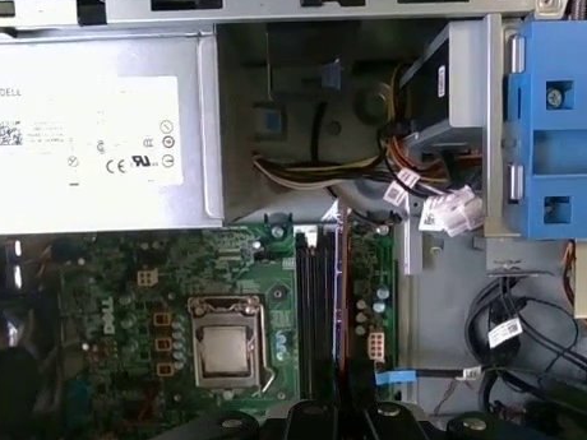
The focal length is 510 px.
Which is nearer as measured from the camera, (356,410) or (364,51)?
(356,410)

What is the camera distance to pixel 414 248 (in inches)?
13.90

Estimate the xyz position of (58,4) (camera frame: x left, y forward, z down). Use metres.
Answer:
(0.089, 0.193, -0.081)

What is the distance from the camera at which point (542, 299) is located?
0.36 metres

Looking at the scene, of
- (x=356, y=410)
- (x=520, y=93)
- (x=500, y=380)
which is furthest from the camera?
(x=500, y=380)

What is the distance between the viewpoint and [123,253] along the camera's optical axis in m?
0.35

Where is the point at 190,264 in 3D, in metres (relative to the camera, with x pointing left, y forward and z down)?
(0.072, 0.354, 0.032)

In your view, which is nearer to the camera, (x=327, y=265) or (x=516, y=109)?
(x=516, y=109)

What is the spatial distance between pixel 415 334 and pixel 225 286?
0.473ft

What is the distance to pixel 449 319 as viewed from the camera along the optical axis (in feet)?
1.21

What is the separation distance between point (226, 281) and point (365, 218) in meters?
0.11

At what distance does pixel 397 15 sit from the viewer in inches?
7.57

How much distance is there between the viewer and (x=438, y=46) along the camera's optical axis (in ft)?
0.71

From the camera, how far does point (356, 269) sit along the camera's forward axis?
35.0cm

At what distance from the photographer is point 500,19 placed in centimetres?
19.3

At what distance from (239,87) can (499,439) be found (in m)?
0.22

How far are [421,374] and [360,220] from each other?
0.378 ft

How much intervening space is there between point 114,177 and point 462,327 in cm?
27.2

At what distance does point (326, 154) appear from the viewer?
1.163 ft

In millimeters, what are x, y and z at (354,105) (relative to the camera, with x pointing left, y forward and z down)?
(-42, 353, -79)

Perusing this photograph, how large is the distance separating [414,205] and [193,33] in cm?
20.3

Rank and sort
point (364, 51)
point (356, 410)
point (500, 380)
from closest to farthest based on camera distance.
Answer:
point (356, 410)
point (364, 51)
point (500, 380)

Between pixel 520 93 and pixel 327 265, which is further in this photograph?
pixel 327 265
